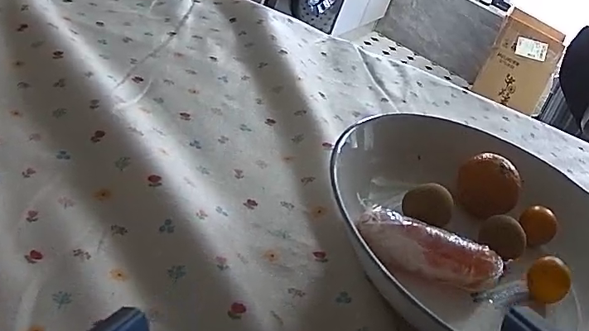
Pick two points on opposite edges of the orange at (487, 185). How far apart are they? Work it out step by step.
Real size ≈ 3.9 cm
Endpoints: (456, 185), (521, 185)
Apparent size = 521 − 456 = 65 px
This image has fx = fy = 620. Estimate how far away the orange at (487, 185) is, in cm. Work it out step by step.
Distance = focal length × real size ÷ apparent size = 620 × 3.9 ÷ 65 = 37.2 cm
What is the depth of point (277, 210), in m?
0.314
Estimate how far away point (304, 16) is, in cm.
197.4
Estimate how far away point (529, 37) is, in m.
2.389
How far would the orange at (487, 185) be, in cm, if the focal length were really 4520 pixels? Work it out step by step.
Distance = focal length × real size ÷ apparent size = 4520 × 3.9 ÷ 65 = 271.2 cm
